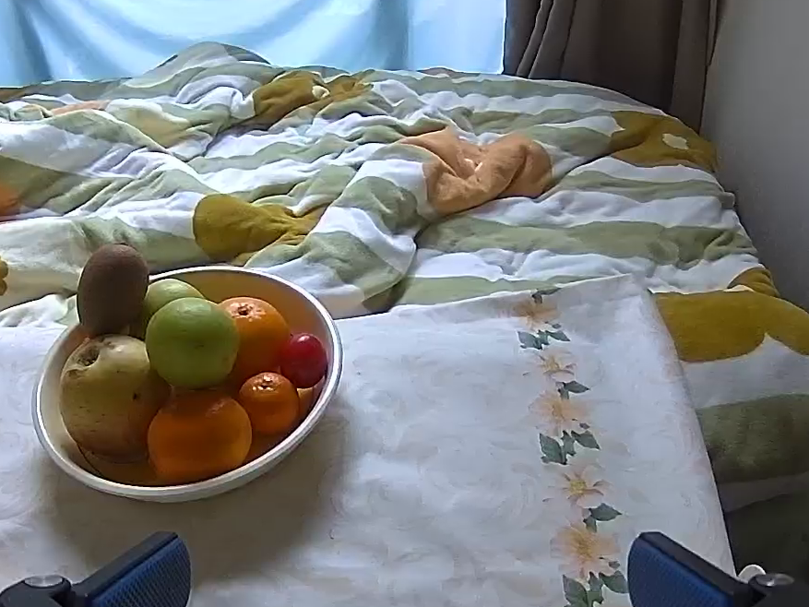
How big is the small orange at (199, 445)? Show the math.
Real size ≈ 4.7 cm
Opposite edges: (196, 391), (202, 478)
Apparent size = √((202 − 196)² + (478 − 391)²) = 87 px
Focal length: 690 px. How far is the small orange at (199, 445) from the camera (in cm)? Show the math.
Depth = focal length × real size / apparent size = 690 × 4.7 / 87 = 37.3 cm
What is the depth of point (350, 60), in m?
1.458
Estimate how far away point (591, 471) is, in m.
0.384
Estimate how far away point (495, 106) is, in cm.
114.5
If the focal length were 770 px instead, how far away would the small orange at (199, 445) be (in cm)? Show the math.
Depth = focal length × real size / apparent size = 770 × 4.7 / 87 = 41.6 cm
